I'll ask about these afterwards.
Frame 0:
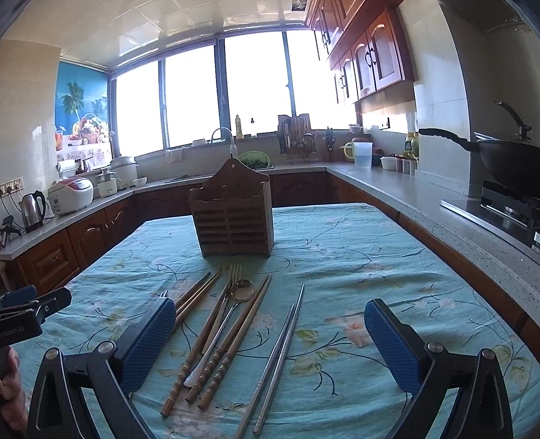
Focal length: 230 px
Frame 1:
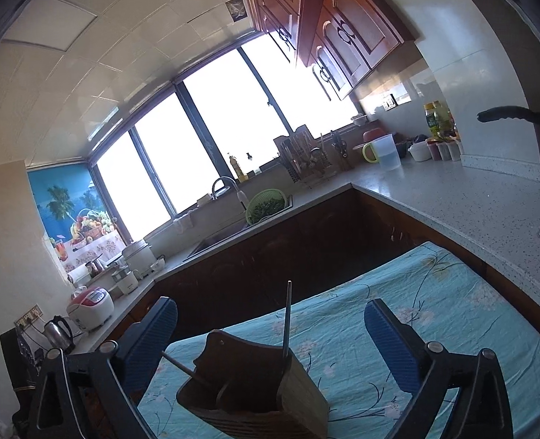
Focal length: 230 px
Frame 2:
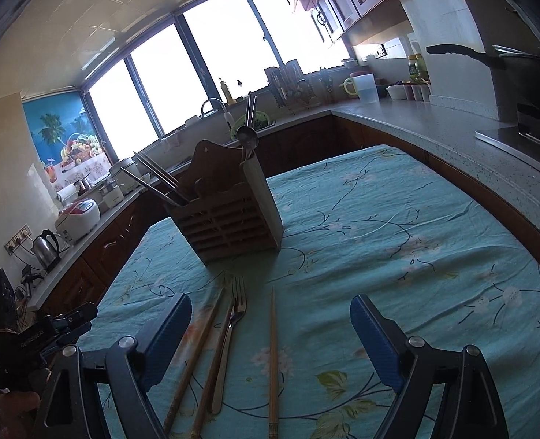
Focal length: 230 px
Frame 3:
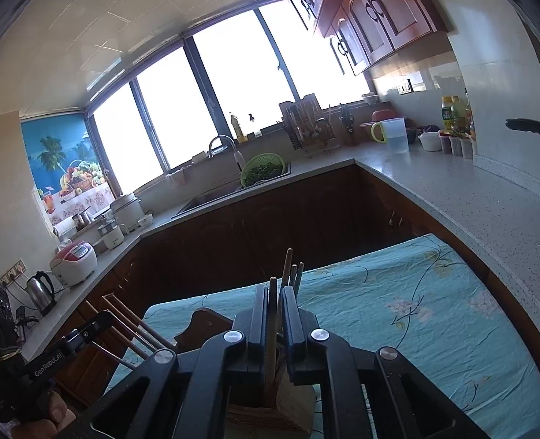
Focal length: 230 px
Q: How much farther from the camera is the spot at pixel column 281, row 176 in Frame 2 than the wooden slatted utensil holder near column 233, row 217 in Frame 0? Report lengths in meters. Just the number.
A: 0.176
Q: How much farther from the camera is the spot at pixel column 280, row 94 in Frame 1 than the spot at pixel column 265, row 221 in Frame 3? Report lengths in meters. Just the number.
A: 0.456
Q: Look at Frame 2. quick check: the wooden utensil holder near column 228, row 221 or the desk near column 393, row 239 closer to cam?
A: desk
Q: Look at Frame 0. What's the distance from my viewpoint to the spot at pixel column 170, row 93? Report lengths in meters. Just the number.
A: 1.946
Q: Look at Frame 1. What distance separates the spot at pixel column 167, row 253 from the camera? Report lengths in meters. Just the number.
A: 1.956
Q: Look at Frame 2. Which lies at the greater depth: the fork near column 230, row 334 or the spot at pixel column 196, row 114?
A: spot at pixel column 196, row 114
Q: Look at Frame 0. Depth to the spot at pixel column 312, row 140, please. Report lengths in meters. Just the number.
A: 1.729
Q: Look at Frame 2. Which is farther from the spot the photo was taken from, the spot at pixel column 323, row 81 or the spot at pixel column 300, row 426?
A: spot at pixel column 323, row 81
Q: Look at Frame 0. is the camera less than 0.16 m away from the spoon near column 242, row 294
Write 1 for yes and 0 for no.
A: 0
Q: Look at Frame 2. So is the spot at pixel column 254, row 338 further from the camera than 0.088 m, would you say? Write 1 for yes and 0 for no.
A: 1
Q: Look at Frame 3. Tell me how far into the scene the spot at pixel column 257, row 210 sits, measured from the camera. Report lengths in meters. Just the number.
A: 1.252
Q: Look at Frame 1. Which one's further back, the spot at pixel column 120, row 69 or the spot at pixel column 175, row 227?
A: spot at pixel column 175, row 227
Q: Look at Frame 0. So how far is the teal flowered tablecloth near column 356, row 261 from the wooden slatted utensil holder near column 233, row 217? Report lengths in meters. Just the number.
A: 0.236
